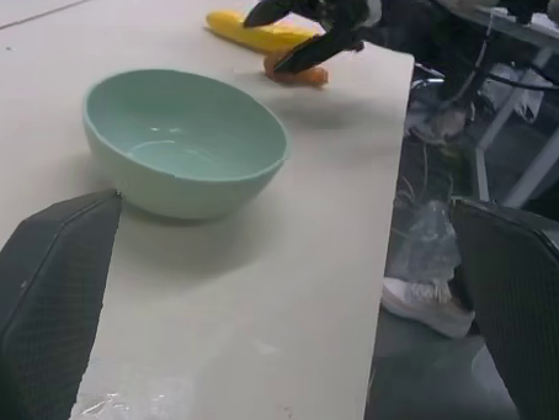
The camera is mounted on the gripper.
pixel [319, 237] camera depth ... 13.1 inches
camera range to pixel [223, 372] ... 9.2 inches
pixel [249, 21] z distance from camera ... 18.8 inches
Euclidean distance pixel [368, 246] to pixel [223, 372] ... 5.9 inches
pixel [256, 313] camera distance ... 10.5 inches
